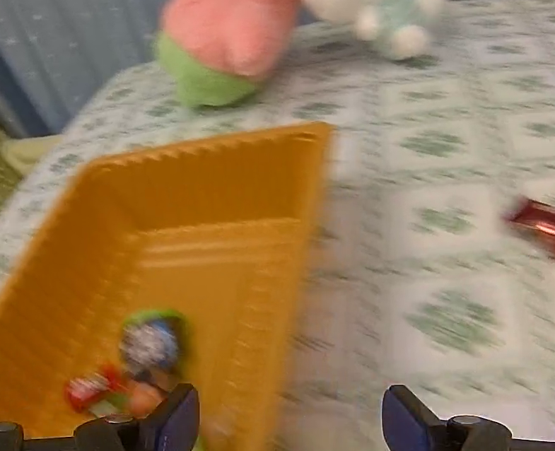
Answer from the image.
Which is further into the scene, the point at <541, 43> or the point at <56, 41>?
The point at <56, 41>

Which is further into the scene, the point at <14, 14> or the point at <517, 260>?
The point at <14, 14>

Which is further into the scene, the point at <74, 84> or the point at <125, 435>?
The point at <74, 84>

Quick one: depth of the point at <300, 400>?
10.6 inches

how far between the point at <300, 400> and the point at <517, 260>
6.1 inches

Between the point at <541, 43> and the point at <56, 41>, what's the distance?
41.1 inches

